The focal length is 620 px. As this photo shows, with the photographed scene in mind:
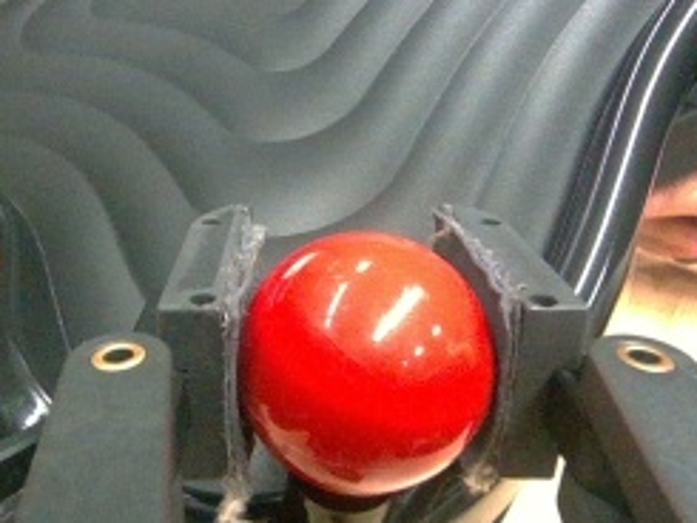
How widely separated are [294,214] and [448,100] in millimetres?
57

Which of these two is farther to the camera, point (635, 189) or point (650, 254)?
point (650, 254)

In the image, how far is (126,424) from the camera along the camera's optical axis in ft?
0.196

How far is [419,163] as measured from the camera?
0.558 feet

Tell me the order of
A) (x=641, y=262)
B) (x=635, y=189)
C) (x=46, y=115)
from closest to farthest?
(x=635, y=189) → (x=46, y=115) → (x=641, y=262)

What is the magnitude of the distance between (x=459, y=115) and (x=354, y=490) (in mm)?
124

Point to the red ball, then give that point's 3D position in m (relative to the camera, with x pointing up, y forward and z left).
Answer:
(368, 359), at (-0.012, 0.074, -0.002)

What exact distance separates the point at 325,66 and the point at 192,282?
5.04 inches

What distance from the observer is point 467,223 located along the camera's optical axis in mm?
101

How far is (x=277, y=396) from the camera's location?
77 millimetres

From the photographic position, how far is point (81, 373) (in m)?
0.067

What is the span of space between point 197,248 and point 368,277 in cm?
2.7

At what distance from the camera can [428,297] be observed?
0.080 m

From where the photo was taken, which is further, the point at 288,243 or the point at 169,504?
the point at 288,243

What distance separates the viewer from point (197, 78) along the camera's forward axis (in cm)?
19.4

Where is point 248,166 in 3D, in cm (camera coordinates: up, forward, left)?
(2.7, 17.3, 2.9)

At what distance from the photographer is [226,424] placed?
0.079 m

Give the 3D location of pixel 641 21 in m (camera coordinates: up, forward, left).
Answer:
(0.070, 0.186, -0.085)
